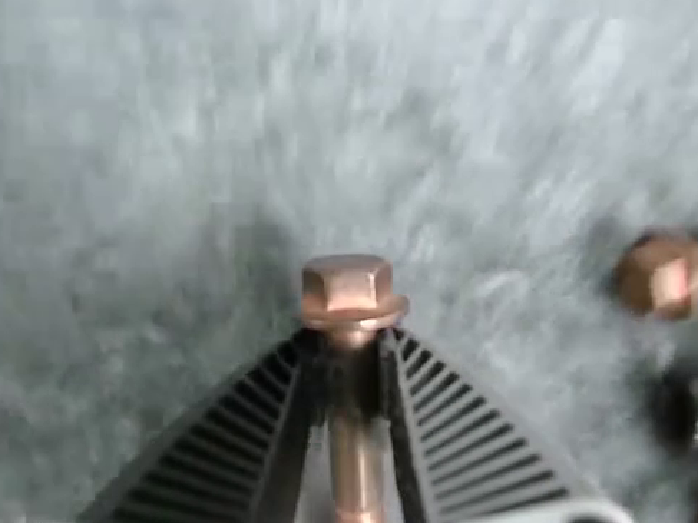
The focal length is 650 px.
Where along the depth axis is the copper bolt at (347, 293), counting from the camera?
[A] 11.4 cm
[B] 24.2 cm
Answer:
[A] 11.4 cm
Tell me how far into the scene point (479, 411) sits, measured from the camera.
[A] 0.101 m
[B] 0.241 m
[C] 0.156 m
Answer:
[A] 0.101 m
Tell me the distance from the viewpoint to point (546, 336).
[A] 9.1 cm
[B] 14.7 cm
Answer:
[B] 14.7 cm
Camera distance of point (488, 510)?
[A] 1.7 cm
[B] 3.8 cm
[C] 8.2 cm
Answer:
[C] 8.2 cm
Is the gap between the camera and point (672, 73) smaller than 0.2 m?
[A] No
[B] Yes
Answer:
[B] Yes
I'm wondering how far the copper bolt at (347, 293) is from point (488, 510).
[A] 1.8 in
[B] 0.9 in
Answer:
[A] 1.8 in
